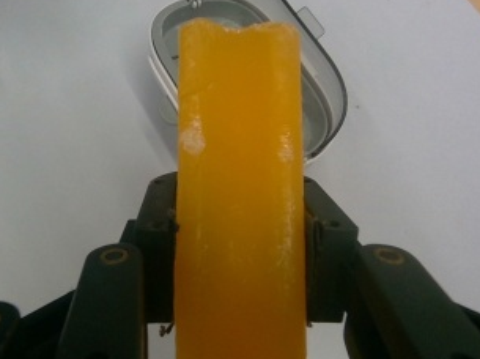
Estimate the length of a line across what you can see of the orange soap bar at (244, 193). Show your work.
Real size ≈ 2.8 cm
Opposite edges: (178, 195), (301, 193)
Apparent size = √((301 − 178)² + (195 − 193)²) = 123 px
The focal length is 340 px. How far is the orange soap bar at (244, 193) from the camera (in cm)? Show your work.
Distance = focal length × real size / apparent size = 340 × 2.8 / 123 = 7.7 cm
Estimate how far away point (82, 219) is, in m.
0.226
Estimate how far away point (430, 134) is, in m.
0.241
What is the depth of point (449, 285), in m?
0.216
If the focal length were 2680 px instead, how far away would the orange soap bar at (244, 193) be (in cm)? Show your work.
Distance = focal length × real size / apparent size = 2680 × 2.8 / 123 = 61.0 cm
